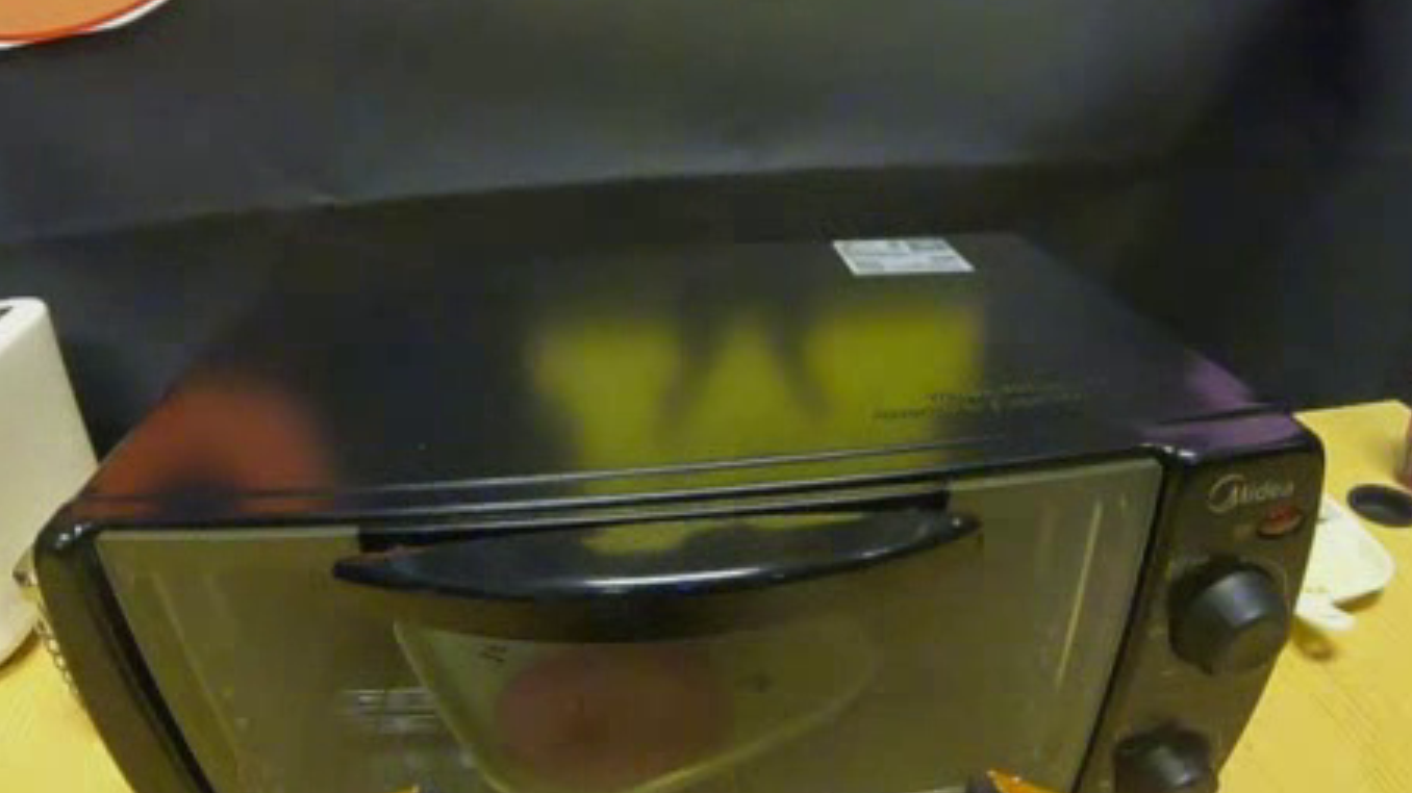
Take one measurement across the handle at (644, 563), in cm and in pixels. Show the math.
Physical size ≈ 12.0 cm
Edge pixels: (351, 583), (950, 544)
Size in the image = √((950 - 351)² + (583 - 544)²) = 600 px
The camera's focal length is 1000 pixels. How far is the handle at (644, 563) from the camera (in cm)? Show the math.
Distance from the camera = focal length × physical size / size in the image = 1000 × 12.0 / 600 = 20.0 cm
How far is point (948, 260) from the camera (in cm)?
34.8
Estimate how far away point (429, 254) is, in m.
0.561
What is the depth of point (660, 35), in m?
0.547
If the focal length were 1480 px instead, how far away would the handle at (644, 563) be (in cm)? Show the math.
Distance from the camera = focal length × physical size / size in the image = 1480 × 12.0 / 600 = 29.6 cm
